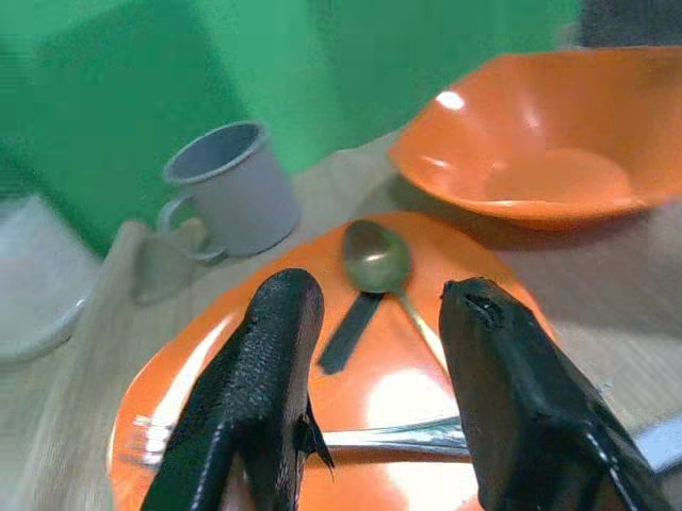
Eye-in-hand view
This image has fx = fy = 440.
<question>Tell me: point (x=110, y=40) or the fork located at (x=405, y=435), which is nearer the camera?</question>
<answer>Going with the fork located at (x=405, y=435).</answer>
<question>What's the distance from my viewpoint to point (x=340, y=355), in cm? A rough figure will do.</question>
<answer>Roughly 24 cm.</answer>
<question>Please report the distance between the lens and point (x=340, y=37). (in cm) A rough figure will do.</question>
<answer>Maybe 36 cm.</answer>
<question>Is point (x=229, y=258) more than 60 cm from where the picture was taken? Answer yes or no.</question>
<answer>no</answer>
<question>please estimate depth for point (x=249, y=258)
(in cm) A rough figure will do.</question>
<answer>It's roughly 34 cm from the lens.</answer>
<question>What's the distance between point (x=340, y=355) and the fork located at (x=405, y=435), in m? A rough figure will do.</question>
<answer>Somewhere around 0.06 m.</answer>
